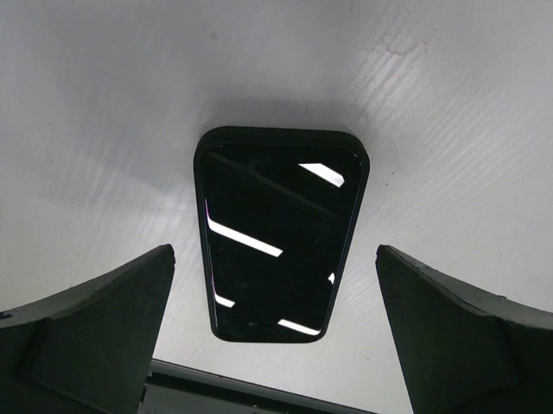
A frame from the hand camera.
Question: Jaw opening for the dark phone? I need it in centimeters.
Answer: 7.5 cm

